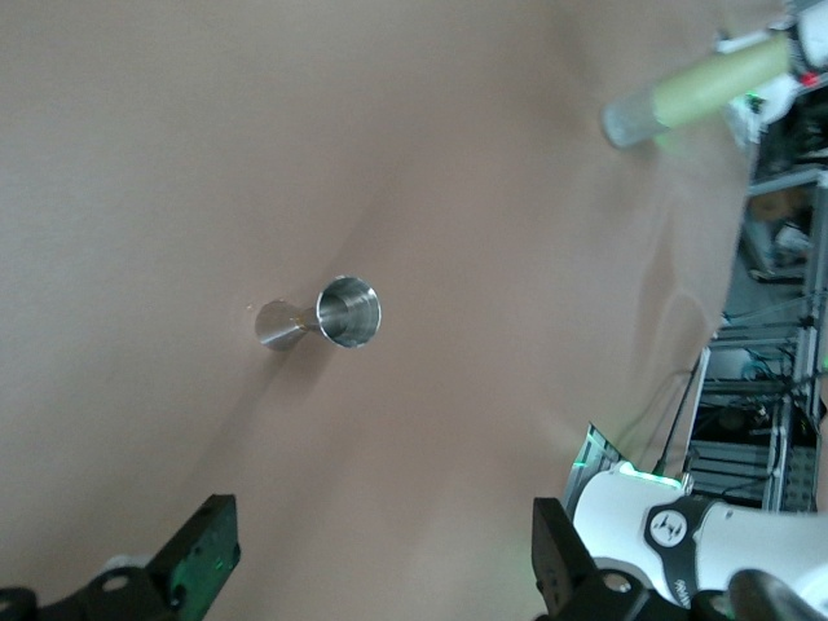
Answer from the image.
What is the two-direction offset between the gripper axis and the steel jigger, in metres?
0.043 left / 0.046 up
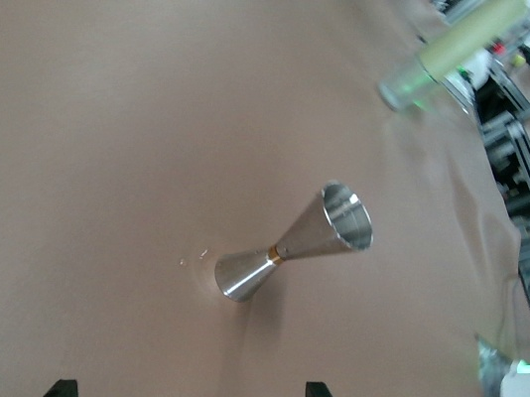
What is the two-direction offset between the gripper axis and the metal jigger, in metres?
0.060 right / 0.044 up
